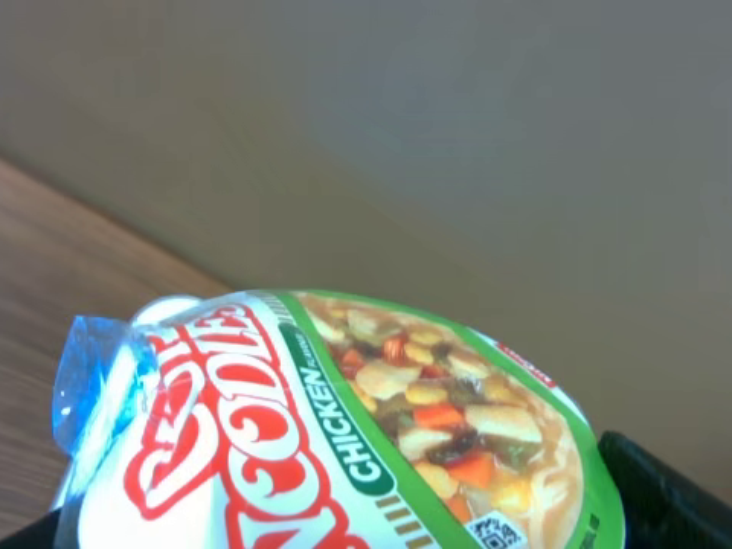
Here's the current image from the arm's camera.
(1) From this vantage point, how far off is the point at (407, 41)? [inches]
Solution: 8
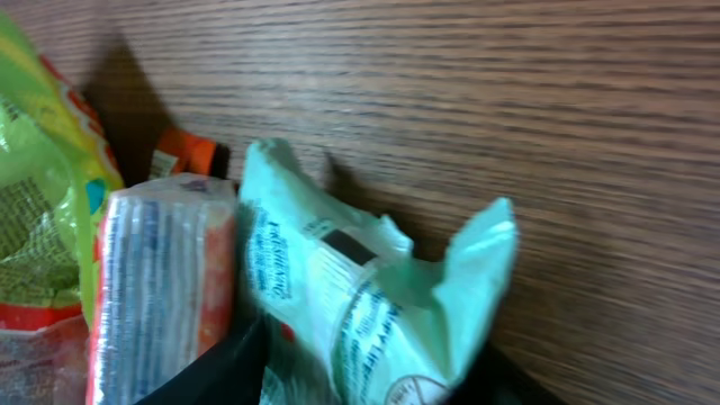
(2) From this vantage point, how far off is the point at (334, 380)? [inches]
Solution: 3
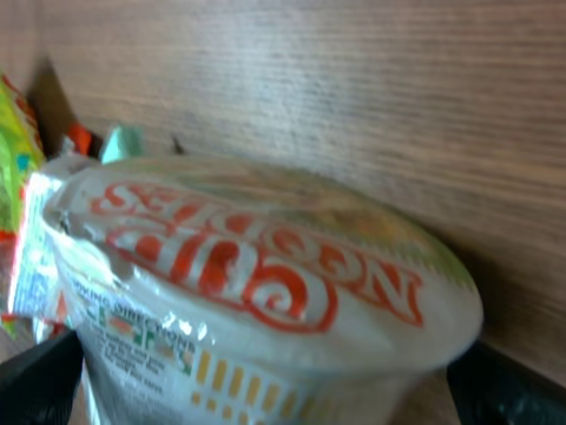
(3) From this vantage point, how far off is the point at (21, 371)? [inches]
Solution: 3
